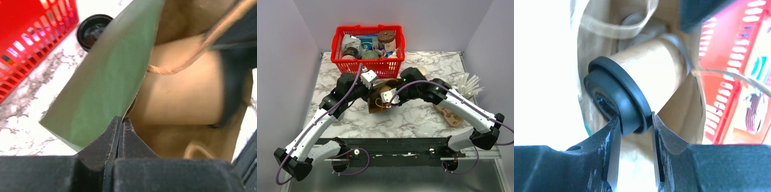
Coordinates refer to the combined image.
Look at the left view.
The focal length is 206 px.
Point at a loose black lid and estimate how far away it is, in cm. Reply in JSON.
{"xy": [92, 29], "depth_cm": 44.8}
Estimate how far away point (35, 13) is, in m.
0.33
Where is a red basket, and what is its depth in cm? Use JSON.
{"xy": [9, 41], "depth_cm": 32.3}
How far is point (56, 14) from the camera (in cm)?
38.0
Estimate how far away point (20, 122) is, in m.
0.41
